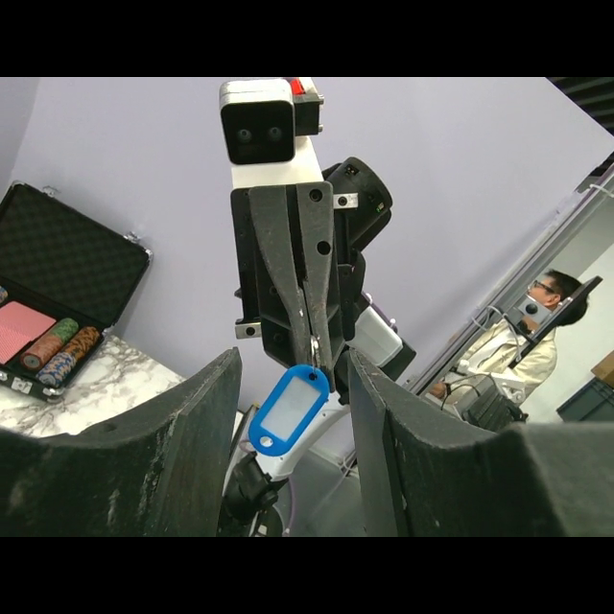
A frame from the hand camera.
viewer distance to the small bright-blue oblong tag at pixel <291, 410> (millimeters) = 163
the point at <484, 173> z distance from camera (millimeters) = 735
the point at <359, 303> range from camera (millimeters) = 393
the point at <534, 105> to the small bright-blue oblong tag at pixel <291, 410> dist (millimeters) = 791
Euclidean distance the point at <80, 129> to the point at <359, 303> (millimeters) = 761
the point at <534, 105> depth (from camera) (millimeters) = 683
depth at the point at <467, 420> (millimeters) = 749
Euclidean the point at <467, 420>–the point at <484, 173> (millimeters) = 493
